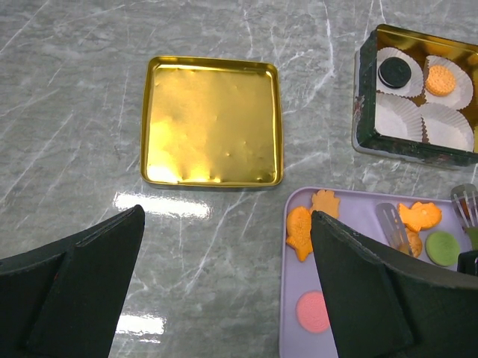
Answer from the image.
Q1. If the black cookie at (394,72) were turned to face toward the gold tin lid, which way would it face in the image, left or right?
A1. left

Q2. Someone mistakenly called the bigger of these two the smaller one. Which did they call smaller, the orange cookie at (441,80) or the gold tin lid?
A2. the gold tin lid

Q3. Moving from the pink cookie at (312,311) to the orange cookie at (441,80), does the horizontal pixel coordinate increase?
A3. yes

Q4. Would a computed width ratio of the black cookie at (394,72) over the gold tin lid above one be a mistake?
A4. yes

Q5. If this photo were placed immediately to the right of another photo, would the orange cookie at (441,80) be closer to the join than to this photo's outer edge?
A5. no

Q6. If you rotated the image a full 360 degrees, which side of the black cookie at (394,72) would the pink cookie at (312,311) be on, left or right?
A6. left

